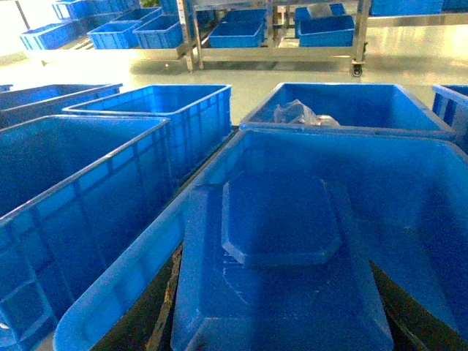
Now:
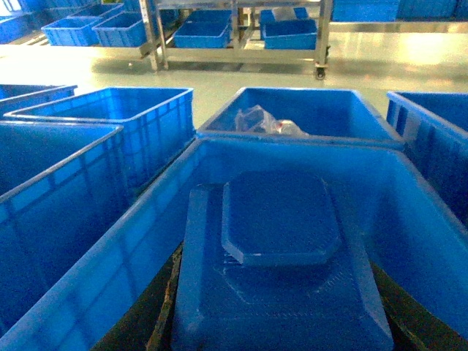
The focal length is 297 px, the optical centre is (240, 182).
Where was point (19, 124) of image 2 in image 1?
[75, 117]
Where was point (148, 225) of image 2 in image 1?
hidden
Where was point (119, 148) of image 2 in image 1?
[166, 139]
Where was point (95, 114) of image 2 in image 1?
[139, 110]
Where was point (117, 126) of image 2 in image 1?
[164, 119]
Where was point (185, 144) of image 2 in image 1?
[223, 139]
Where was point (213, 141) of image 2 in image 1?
[256, 132]
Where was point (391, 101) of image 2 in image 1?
[437, 94]
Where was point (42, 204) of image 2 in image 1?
[102, 186]
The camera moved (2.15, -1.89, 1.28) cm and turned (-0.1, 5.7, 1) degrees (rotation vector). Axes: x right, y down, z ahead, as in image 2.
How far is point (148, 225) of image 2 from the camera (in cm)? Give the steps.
Same point in image 1: hidden, so can't triangulate
Depth ≈ 31.4 cm
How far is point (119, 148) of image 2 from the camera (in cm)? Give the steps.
Same point in image 1: (166, 139)
Lens distortion: small
With the camera's turn undone = (166, 139) rotated by (0.1, -5.7, -1) degrees = (133, 139)
Shift in x = 133 - 119 = 14 px
Pixels from centre = 133 - 240 = -107 px
Depth = (focal length × move right - pixels from centre × move ahead) / shift = (297 × 2.15 - (-107) × 1.28) / 14 = (638.55 - (-136.96)) / 14 = 775.51 / 14 = 55.4 cm
